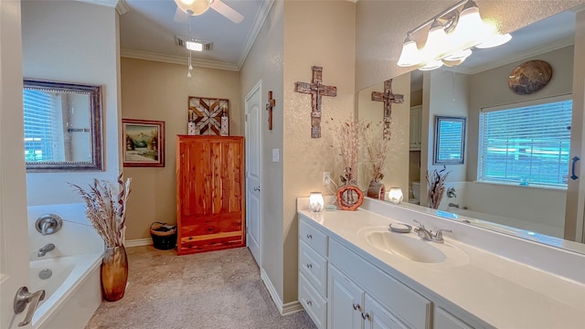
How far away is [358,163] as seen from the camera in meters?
2.09

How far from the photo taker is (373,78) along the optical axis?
198 centimetres

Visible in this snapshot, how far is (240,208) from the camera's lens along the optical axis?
3412 millimetres

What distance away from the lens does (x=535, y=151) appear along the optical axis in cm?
107

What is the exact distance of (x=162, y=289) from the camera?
7.73ft

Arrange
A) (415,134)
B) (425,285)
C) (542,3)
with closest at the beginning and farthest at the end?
(425,285) < (542,3) < (415,134)

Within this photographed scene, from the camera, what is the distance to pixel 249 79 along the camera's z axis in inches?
122

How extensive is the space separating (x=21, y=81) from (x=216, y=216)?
2774 mm

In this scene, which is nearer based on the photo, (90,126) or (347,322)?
(347,322)

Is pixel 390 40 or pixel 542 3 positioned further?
pixel 390 40

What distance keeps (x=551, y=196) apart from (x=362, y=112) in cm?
131

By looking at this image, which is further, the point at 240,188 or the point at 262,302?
the point at 240,188

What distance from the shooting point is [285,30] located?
6.31 ft

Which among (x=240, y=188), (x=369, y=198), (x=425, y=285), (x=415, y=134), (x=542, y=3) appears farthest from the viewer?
(x=240, y=188)

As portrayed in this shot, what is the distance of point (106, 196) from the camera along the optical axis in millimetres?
2199

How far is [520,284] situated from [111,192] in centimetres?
290

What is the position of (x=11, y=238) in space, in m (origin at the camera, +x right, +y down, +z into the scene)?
(-0.76, 0.20, 0.65)

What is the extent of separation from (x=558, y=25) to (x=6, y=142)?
198cm

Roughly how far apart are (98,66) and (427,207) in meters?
2.97

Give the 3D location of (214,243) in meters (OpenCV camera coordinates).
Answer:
(-1.07, 1.08, 3.29)

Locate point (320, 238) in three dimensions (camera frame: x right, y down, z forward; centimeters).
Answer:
(19, 50, 165)

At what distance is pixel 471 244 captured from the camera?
123cm

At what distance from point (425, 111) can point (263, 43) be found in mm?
1704
